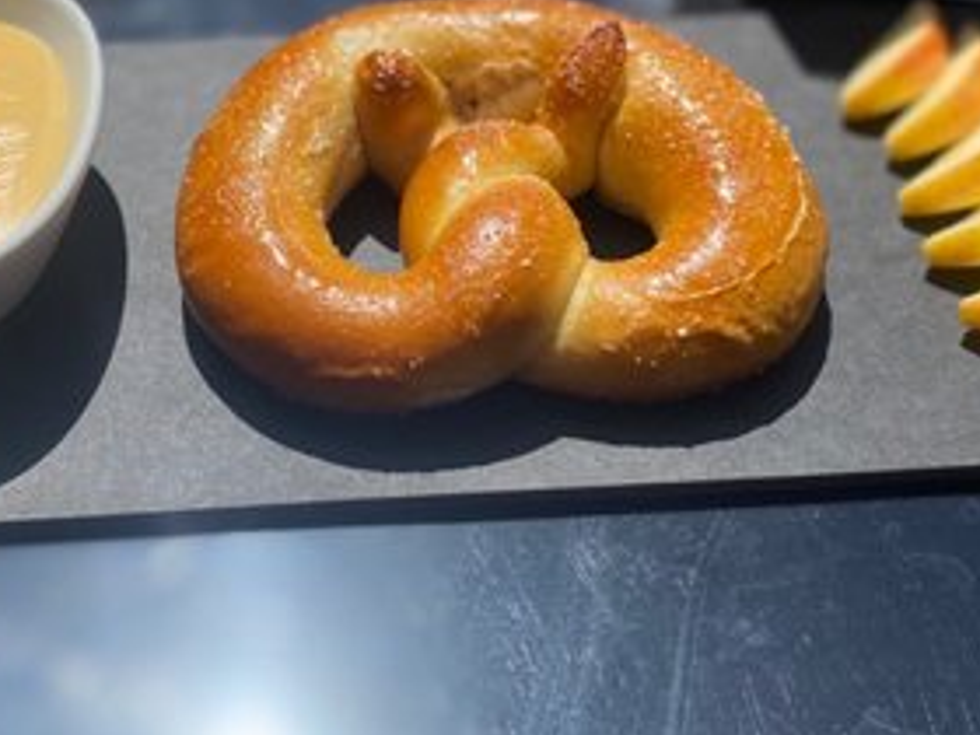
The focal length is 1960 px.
What depth does the camera see the soft pretzel at column 498, row 211 at? Round it. It's 0.40 m away.
